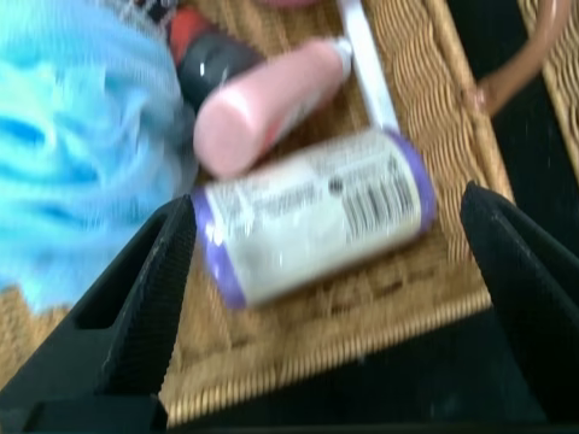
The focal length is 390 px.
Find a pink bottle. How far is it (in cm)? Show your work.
Position in the image: (269, 103)
Opposite edges: (248, 73), (293, 127)
Span in the image = √((293 − 248)² + (127 − 73)²) = 70 px
Actual span ≈ 3.6 cm
Depth = focal length × actual span / span in the image = 390 × 3.6 / 70 = 20.1 cm
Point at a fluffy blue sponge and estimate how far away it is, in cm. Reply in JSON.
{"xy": [27, 169], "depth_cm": 12.6}
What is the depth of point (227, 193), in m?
0.19
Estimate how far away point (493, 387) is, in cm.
25.3
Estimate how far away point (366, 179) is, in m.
0.20
